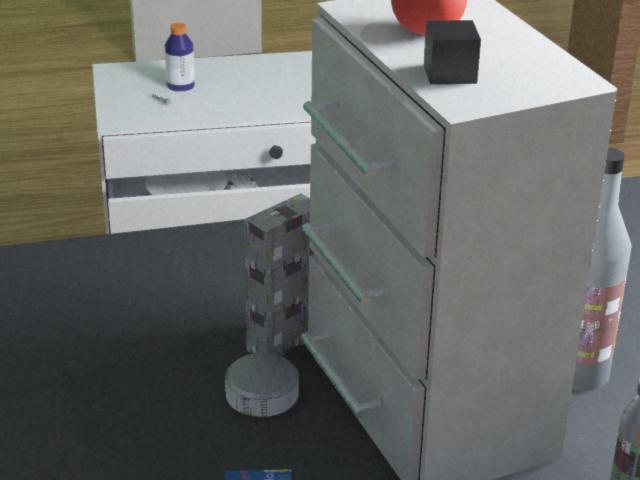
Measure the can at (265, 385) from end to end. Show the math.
Real span ≈ 8.2 cm
Edge pixels: (226, 385), (297, 385)
Span in pixels = 297 − 226 = 71 px
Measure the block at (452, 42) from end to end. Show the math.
Real span ≈ 6.1 cm
Edge pixels: (452, 20), (452, 83)
Span in pixels = 83 − 20 = 63 px
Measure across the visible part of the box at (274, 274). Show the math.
Real span ≈ 7.7 cm
Edge pixels: (245, 275), (308, 274)
Span in pixels = √((308 − 245)² + (275 − 274)²) = 63 px
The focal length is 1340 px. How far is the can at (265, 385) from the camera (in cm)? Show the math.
Depth = focal length × real span ÷ span in pixels = 1340 × 8.2 ÷ 71 = 154.8 cm
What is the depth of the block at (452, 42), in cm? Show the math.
Depth = focal length × real span ÷ span in pixels = 1340 × 6.1 ÷ 63 = 129.7 cm
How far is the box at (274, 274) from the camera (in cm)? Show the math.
Depth = focal length × real span ÷ span in pixels = 1340 × 7.7 ÷ 63 = 163.8 cm
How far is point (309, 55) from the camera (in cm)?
285.4
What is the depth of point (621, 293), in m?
1.54
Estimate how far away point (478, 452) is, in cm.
143.1
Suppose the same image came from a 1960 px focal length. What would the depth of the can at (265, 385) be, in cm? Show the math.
Depth = focal length × real span ÷ span in pixels = 1960 × 8.2 ÷ 71 = 226.4 cm
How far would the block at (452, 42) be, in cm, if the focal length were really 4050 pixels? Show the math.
Depth = focal length × real span ÷ span in pixels = 4050 × 6.1 ÷ 63 = 392.1 cm
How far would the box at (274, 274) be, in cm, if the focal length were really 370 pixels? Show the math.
Depth = focal length × real span ÷ span in pixels = 370 × 7.7 ÷ 63 = 45.2 cm
